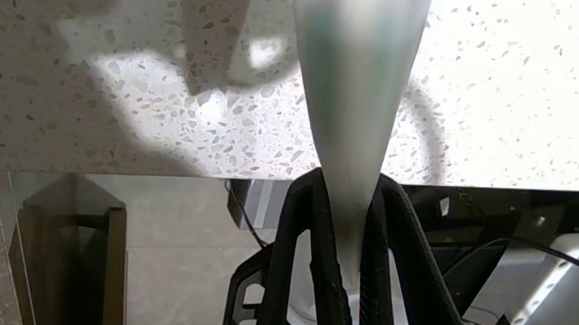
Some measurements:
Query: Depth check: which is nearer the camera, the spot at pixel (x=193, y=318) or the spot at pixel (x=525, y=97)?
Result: The spot at pixel (x=525, y=97)
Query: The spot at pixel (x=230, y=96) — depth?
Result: About 22.4 cm
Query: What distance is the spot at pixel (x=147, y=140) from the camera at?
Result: About 22.9 cm
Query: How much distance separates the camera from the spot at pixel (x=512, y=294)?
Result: About 49.5 cm
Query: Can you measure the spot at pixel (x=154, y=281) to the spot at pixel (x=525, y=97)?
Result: About 142.0 cm
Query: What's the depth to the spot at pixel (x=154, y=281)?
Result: About 152.5 cm
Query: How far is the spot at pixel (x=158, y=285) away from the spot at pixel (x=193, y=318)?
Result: About 20.9 cm
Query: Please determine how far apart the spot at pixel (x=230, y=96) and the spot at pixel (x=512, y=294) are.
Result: About 39.5 cm
